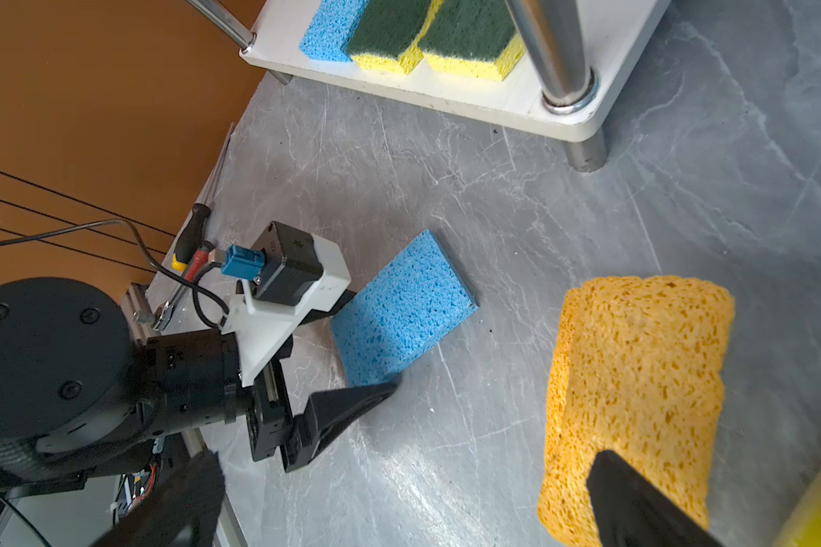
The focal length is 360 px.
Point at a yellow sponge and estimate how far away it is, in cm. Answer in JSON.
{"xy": [640, 358], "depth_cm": 15.0}
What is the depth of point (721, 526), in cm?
16.8
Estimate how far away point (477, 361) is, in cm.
25.4
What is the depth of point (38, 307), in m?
0.147
